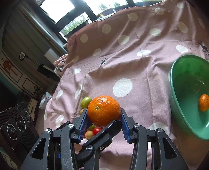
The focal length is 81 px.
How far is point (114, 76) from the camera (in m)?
0.298
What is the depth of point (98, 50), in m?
0.495
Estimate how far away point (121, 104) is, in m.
0.230
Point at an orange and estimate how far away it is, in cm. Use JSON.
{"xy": [103, 111], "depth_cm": 9.5}
